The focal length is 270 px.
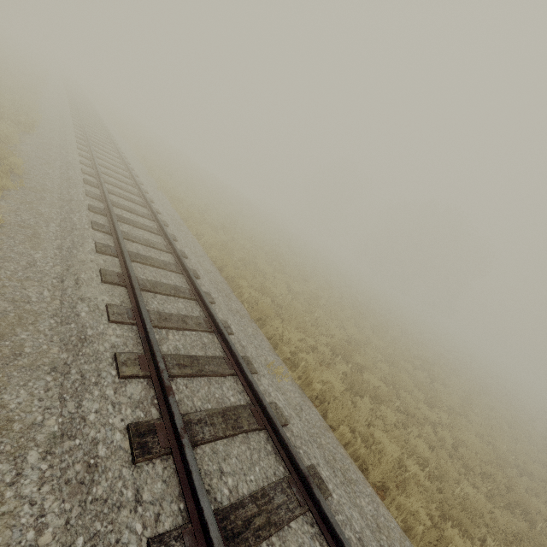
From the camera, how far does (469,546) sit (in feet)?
16.3

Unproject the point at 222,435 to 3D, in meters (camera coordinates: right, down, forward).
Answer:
(-0.67, 2.13, 3.60)

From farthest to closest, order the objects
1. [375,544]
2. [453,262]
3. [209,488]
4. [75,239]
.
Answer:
[453,262] > [75,239] > [375,544] > [209,488]

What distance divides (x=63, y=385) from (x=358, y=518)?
4.29 m

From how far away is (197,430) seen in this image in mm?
3449

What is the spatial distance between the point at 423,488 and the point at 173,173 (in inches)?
955

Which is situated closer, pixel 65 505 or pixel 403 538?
pixel 65 505

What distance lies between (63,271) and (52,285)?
0.46 metres

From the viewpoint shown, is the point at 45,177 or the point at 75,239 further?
the point at 45,177

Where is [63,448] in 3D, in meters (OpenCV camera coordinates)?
(-2.05, 1.71, 2.67)

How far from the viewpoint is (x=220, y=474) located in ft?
10.5

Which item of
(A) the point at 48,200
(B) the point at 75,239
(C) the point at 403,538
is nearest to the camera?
(C) the point at 403,538

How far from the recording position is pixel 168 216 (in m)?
11.2

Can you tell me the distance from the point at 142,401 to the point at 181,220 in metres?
9.73

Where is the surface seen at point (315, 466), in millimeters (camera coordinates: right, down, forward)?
(642, 2926, 4152)

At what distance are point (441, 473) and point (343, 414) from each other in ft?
10.1

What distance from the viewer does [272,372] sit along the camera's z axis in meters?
5.90

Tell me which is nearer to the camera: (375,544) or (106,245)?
(375,544)

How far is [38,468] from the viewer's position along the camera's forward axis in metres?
2.46

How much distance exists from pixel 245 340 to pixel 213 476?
3.15 meters

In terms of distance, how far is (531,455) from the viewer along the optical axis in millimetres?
12430

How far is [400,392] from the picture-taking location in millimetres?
9719
